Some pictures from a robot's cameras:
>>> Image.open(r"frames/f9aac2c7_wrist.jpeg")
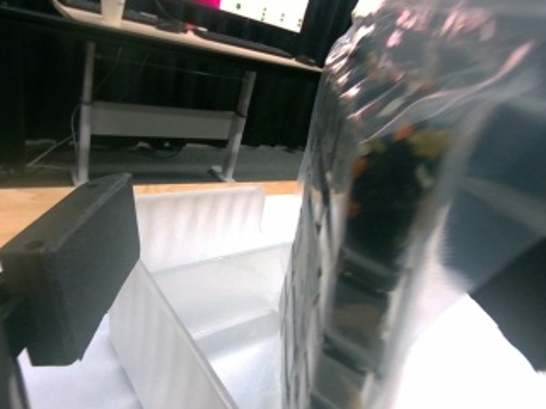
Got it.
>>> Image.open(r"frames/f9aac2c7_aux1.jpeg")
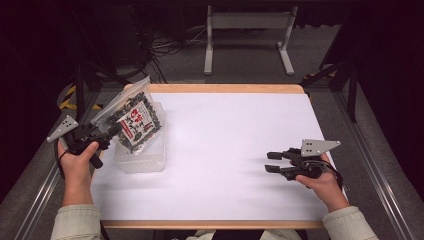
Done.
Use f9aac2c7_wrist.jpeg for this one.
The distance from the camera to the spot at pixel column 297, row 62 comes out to 1.60 m.
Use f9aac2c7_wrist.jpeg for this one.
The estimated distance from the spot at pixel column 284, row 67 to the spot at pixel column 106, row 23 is 0.58 m.
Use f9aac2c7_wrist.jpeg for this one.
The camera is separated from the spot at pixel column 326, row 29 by 2.44 m.
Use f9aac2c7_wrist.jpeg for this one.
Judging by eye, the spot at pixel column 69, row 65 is 1.83 m from the camera.
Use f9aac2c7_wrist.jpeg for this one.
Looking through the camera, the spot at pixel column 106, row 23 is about 1.10 m away.
